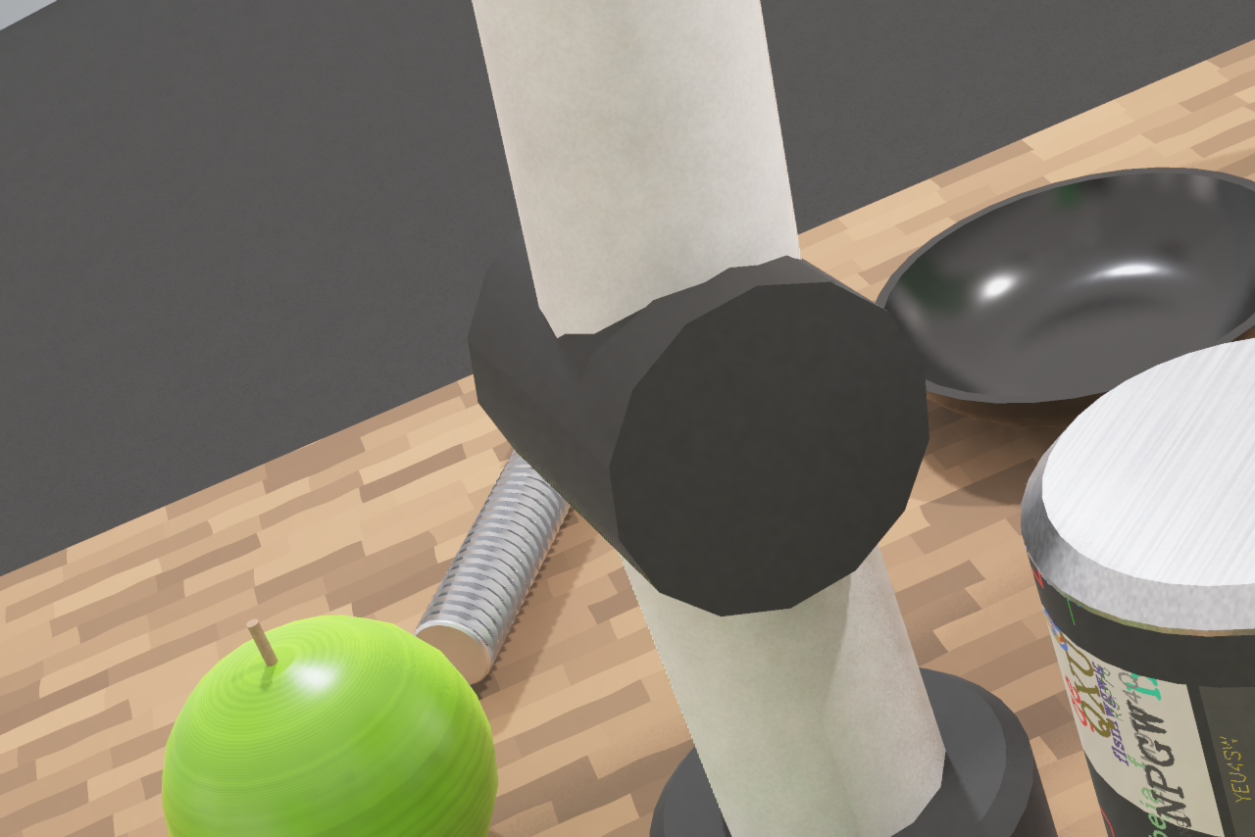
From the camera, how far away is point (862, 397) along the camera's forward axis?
356 millimetres

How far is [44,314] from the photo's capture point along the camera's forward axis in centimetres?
274.7

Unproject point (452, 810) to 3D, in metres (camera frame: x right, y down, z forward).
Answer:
(-0.034, 0.077, 0.455)

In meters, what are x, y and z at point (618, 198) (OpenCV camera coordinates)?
(-0.001, -0.032, 0.341)

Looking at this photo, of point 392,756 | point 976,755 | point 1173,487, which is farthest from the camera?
point 392,756

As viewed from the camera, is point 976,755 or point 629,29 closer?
point 629,29

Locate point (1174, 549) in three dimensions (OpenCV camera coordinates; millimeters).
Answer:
(72, 17, 302)

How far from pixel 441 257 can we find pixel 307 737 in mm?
2097

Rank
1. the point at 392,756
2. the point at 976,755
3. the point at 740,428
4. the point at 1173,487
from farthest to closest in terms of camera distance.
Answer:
1. the point at 392,756
2. the point at 976,755
3. the point at 740,428
4. the point at 1173,487

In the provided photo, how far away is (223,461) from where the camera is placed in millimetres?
2285

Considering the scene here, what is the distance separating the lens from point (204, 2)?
3598 mm

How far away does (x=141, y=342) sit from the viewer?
2.59 meters

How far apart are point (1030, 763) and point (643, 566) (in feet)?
0.33

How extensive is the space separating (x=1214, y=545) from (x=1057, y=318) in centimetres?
29.5

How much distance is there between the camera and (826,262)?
66.4 cm

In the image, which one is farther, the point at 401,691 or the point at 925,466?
the point at 925,466

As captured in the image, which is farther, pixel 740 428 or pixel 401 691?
pixel 401 691

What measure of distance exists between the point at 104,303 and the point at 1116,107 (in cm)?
216.7

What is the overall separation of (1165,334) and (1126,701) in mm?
272

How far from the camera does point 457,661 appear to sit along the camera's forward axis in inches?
20.83

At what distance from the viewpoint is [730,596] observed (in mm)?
359

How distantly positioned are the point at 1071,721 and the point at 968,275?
168 mm

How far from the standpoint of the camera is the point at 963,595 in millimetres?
513
